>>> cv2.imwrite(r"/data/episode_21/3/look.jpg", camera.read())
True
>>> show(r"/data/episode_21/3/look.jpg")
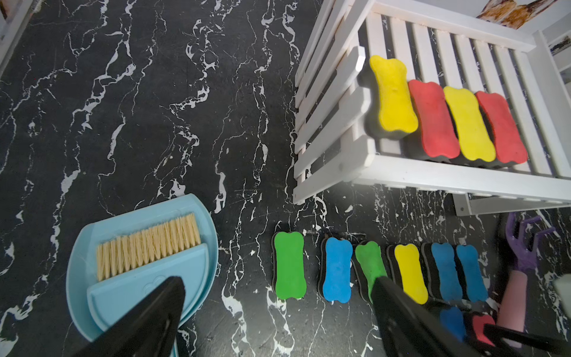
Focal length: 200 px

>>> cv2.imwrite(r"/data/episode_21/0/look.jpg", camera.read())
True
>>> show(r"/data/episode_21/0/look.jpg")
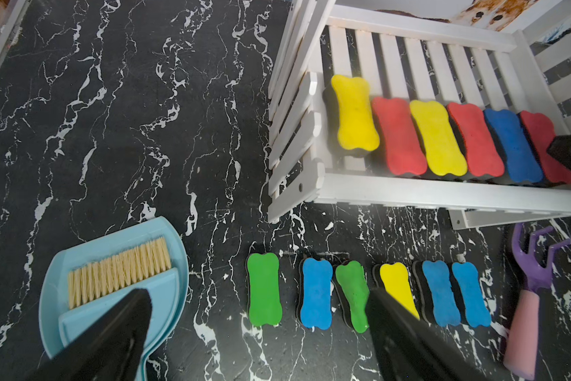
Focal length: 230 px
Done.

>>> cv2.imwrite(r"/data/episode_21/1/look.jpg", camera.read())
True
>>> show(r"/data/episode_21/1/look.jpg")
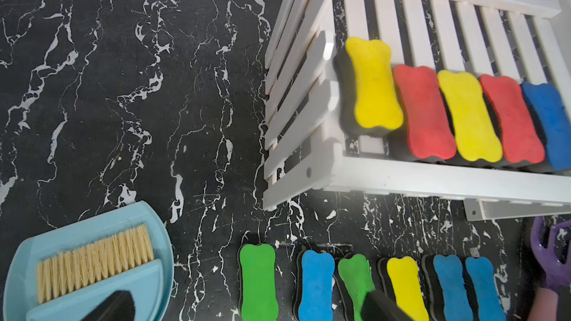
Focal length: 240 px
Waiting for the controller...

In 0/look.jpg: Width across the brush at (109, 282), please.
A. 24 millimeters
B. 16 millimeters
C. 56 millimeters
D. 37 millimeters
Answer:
D
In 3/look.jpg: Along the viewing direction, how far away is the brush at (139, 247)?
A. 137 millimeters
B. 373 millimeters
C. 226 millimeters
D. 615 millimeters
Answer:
C
